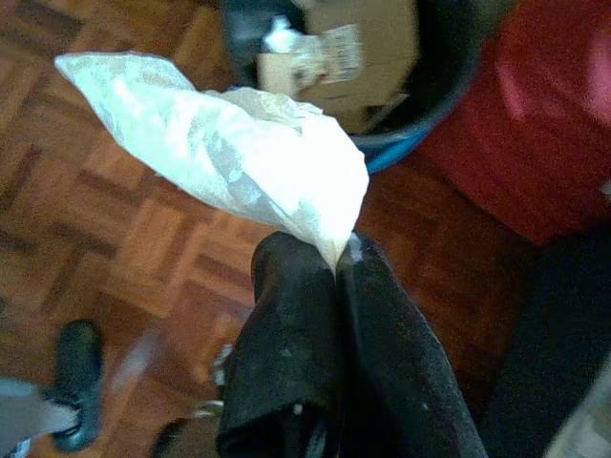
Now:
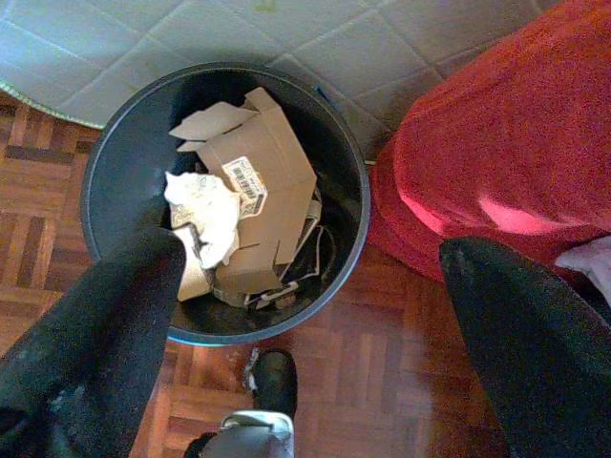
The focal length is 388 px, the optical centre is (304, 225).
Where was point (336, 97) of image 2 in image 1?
out of view
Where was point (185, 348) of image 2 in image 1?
hidden
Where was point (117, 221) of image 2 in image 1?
[228, 36]
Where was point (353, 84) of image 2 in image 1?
out of view
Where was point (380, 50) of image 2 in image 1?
out of view
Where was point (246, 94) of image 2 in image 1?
out of view
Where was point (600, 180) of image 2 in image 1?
out of view
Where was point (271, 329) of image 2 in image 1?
hidden
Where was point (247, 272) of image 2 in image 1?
hidden
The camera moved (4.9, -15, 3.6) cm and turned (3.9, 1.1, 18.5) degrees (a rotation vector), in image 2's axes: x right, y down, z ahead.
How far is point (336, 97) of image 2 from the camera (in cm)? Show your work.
Same point in image 1: out of view, so can't triangulate
Depth by eye: about 49.2 cm
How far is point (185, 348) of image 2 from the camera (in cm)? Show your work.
Same point in image 1: hidden, so can't triangulate
Depth by eye: about 64.9 cm
